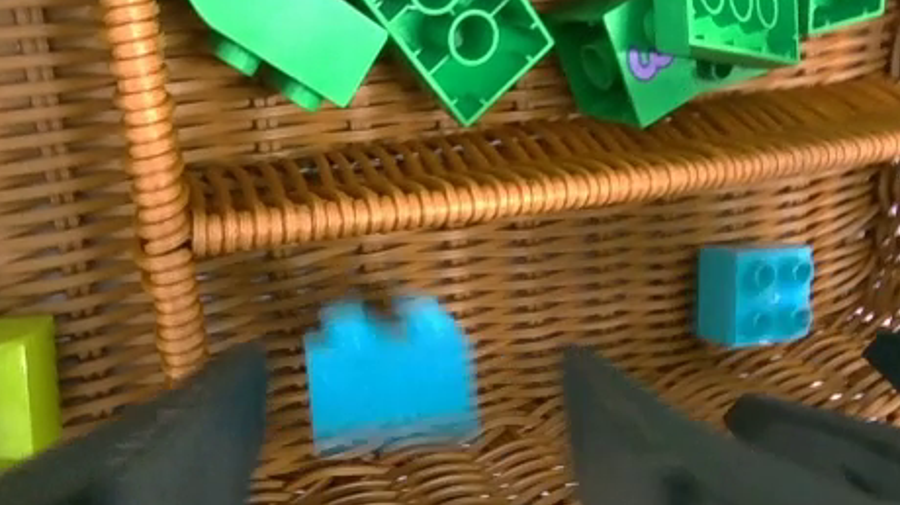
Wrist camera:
(1) To set a cup down as far from the cyan lego @ (754, 288) as possible, which side of the image should it go on, right or left?
Solution: Left
(2) Would a small move of the gripper to the camera's left take it farther from the cyan lego @ (754, 288)?
Solution: Yes
(3) Suppose a half-photo thumbnail must exclude the part of the wicker tray @ (89, 155). Which half, right or left, should it show?
Solution: Right
